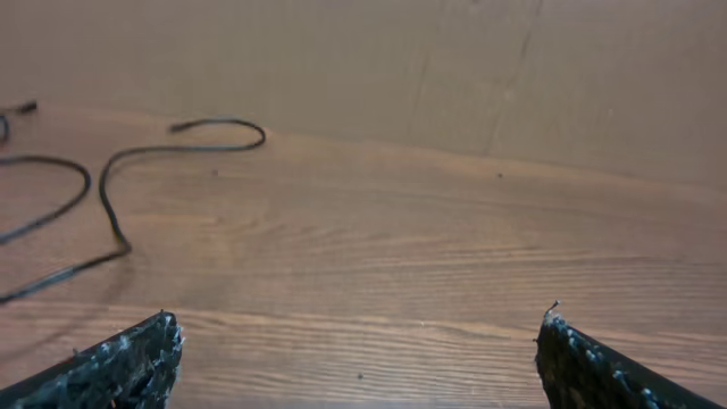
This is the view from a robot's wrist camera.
What distance is there between pixel x=101, y=116 and pixel x=203, y=91, in inches?
=> 5.9
Let me know the depth of pixel x=403, y=114. Answer in inches.
=> 23.9
Say the depth of pixel x=251, y=181. Answer in inches.
=> 18.0
What distance is pixel x=203, y=91 from the camera at, in inches?
=> 22.3
Distance of pixel x=101, y=116 from camera < 10 in? (Y/N)
=> N
Tell me the distance between pixel x=685, y=74 and pixel x=161, y=86. Answer in inches.
=> 33.3
Say the depth of pixel x=685, y=74. Answer in inches.
=> 24.0
